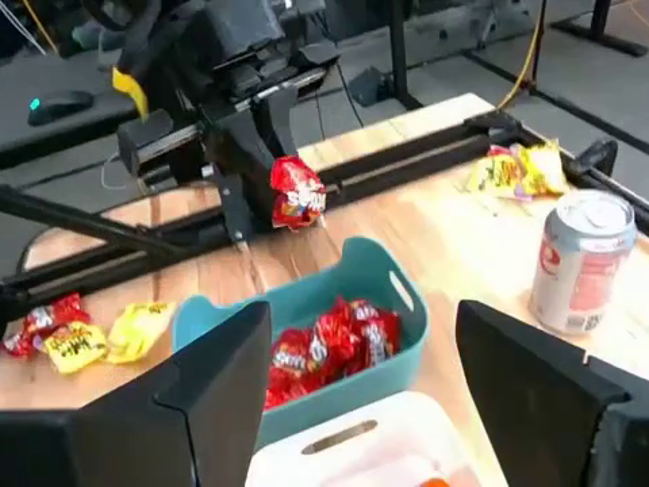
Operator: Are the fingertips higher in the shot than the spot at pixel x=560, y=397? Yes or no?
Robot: yes
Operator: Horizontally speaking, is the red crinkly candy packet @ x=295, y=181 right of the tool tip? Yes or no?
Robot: no
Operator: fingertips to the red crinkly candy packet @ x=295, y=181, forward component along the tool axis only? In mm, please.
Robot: 228 millimeters
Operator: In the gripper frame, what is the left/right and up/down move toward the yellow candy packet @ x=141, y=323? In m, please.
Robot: 0.22 meters to the left / 0.20 meters down
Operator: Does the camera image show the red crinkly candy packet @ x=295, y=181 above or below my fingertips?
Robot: above
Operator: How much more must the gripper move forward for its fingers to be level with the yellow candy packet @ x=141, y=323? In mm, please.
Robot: 326 millimeters
